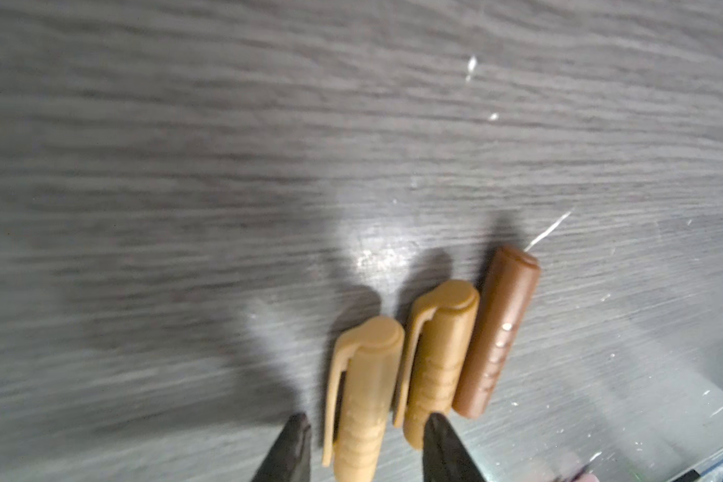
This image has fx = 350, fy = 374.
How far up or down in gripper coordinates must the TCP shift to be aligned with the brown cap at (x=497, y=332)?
up by 21 mm
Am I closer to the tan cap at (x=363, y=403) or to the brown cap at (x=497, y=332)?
tan cap
